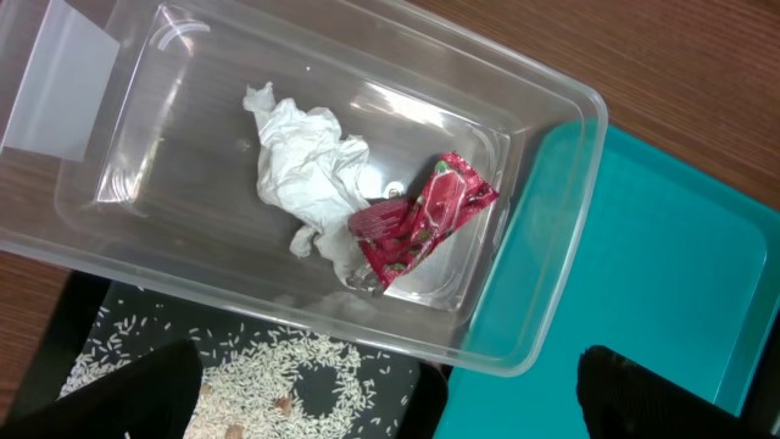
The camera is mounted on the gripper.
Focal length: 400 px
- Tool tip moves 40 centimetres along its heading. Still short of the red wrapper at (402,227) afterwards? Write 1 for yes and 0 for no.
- 0
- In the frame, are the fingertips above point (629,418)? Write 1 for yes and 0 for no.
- 1
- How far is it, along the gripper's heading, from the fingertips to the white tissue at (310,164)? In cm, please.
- approximately 18.1 centimetres
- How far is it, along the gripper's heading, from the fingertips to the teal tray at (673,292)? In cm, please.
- approximately 24.5 centimetres
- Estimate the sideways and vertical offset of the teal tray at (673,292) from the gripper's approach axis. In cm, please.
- 27.7 centimetres to the right, 16.0 centimetres down
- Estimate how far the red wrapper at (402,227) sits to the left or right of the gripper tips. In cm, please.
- 0.8 centimetres to the right
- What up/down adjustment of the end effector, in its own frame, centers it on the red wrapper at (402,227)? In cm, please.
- 5.9 centimetres down
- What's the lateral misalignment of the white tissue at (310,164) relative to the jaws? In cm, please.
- 5.4 centimetres to the left
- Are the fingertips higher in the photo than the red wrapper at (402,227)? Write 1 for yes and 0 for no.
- 0
